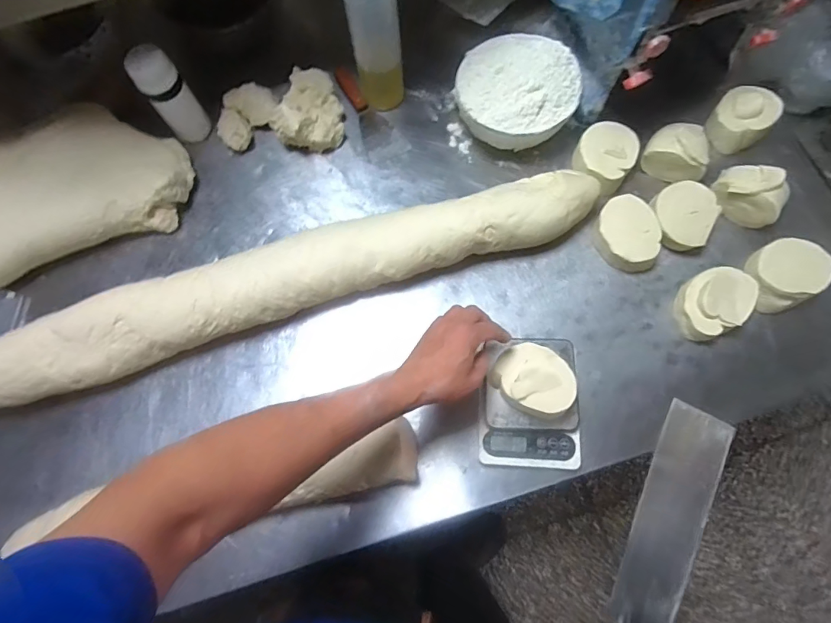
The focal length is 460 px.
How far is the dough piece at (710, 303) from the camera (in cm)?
65.3
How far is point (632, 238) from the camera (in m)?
0.663
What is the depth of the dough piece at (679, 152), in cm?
72.5
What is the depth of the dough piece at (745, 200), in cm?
69.5
